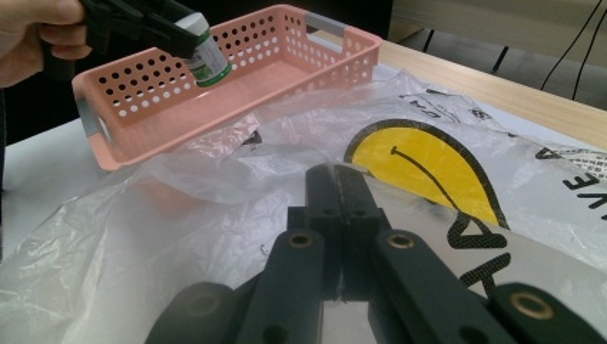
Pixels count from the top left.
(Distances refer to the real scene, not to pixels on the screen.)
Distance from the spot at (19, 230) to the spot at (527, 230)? I'd say 475 millimetres.
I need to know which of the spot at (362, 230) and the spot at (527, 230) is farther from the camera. The spot at (527, 230) is farther.
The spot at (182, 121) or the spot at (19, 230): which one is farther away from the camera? The spot at (182, 121) is farther.
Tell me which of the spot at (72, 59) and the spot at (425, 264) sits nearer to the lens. The spot at (425, 264) sits closer.
